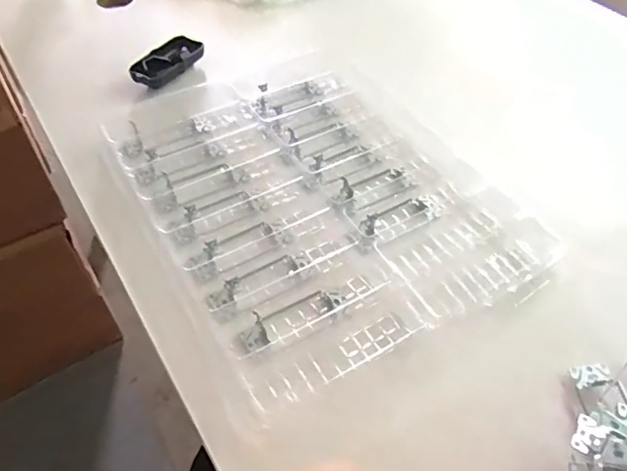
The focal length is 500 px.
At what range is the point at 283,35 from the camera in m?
0.760

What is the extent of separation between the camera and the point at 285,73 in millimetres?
691

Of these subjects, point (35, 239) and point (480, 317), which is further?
point (35, 239)

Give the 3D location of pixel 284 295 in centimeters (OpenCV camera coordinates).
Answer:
(-2.7, 5.6, 47.5)

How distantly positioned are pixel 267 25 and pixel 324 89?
18.9cm

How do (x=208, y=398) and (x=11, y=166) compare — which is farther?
(x=11, y=166)

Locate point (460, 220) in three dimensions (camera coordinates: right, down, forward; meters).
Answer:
(0.157, -0.017, 0.539)

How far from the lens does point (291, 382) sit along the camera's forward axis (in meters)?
0.420

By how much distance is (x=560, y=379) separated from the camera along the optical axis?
1.405ft

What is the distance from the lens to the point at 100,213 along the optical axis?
54.2 centimetres

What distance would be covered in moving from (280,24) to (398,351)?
0.566 meters

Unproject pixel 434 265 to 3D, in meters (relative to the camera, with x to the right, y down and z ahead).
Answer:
(0.117, 0.029, 0.488)

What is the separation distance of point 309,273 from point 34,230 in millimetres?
639

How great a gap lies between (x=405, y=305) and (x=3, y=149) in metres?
0.692

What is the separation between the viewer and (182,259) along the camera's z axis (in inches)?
19.43

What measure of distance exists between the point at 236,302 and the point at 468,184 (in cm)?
29.3

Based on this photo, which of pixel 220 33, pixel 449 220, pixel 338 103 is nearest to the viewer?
pixel 449 220

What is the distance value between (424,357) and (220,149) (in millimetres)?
333

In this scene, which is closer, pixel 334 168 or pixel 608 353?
pixel 608 353

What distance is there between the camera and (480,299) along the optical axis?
1.532 ft

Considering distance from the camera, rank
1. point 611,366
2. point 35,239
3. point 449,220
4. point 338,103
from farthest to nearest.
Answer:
point 35,239 → point 338,103 → point 449,220 → point 611,366

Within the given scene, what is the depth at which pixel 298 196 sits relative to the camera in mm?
551

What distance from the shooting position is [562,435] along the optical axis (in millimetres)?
387
